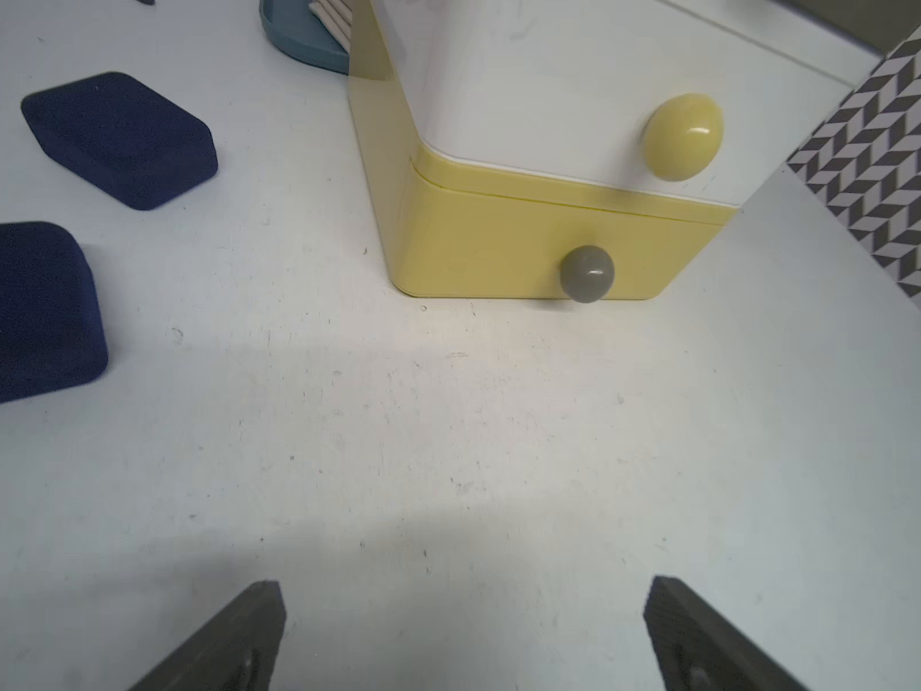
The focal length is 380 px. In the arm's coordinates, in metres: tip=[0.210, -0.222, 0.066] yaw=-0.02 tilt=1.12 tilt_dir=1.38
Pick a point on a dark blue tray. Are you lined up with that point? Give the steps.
Dark blue tray: at (296, 32)
Going straight down, the gripper lands at: (397, 613)
Gap right in the image ≈ -0.110 m
Gap up in the image ≈ 0.360 m
Image right, in the arm's axes = (cos(yaw), sin(yaw)) = (cos(-0.02), sin(-0.02)) = (1.000, -0.020)
Image up, in the arm's axes = (-sin(yaw), cos(yaw)) = (0.020, 1.000)
Move = gap right · image right + gap up · image up = -0.110 · (1.000, -0.020) + 0.360 · (0.020, 1.000) = (-0.103, 0.362) m
New position = tip + move = (0.210, -0.222) + (-0.103, 0.362) = (0.107, 0.140) m
Length of the move = √((-0.103)² + 0.362²) = 0.376 m
Lined up (within 0.02 m)? 0.376 ≥ 0.02, so no
